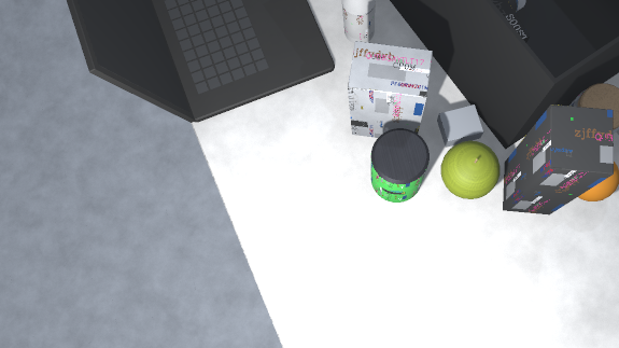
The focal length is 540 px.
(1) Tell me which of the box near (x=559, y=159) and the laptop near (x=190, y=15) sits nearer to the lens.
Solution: The box
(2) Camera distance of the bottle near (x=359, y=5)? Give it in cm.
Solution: 75.2 cm
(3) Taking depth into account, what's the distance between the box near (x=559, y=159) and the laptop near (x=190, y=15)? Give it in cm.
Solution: 59.5 cm
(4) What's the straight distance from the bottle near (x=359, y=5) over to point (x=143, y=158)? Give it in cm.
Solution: 112.6 cm
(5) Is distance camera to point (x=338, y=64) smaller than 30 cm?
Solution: Nope
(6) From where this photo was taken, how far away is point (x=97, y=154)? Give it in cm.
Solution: 172.9 cm
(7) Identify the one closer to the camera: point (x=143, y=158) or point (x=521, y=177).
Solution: Point (x=521, y=177)
